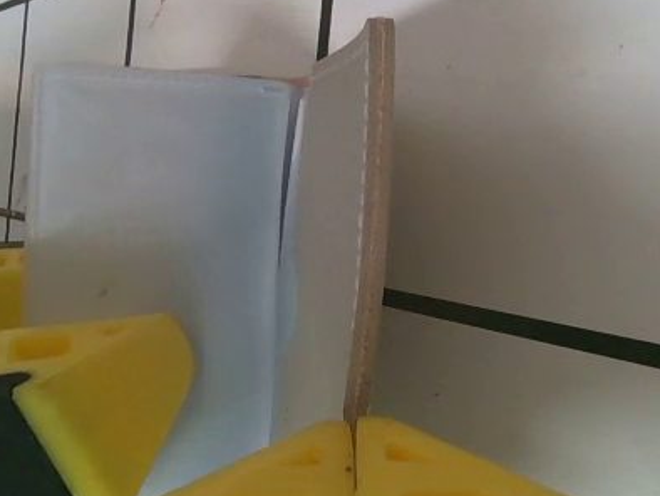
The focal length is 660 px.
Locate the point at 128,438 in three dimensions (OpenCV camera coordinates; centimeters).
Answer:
(-3.8, 3.6, 12.7)

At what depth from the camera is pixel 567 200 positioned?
0.391 ft

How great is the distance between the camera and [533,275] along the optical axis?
0.124m

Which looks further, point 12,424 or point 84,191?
point 84,191

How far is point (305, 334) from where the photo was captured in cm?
13.7

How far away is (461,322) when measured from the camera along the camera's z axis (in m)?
0.135

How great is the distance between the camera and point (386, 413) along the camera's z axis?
148 mm

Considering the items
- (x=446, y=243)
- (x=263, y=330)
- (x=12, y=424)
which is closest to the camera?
(x=12, y=424)

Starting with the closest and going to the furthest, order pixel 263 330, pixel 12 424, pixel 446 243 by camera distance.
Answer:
pixel 12 424 < pixel 446 243 < pixel 263 330

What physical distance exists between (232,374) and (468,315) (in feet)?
0.198

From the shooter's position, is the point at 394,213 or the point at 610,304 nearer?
the point at 610,304

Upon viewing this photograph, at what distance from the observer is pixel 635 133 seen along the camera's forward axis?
11.1 cm

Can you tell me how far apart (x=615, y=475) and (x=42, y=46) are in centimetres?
27.6

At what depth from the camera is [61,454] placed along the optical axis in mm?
114

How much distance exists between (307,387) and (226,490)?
0.199 ft

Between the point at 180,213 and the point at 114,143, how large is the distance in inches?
0.85

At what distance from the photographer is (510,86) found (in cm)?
12.7

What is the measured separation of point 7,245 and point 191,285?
0.206ft

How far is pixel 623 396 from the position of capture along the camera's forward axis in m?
0.112

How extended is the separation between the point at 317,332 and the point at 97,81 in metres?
0.072

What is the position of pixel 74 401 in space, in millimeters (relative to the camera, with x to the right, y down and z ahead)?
(-44, 26, 115)

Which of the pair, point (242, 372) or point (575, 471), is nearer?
point (575, 471)

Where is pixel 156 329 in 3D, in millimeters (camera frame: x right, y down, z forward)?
(-35, 16, 136)
